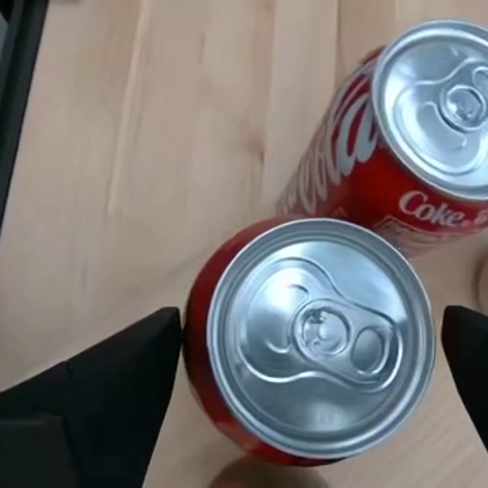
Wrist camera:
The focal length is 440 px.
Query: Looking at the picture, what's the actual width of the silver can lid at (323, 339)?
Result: Something like 4.9 cm.
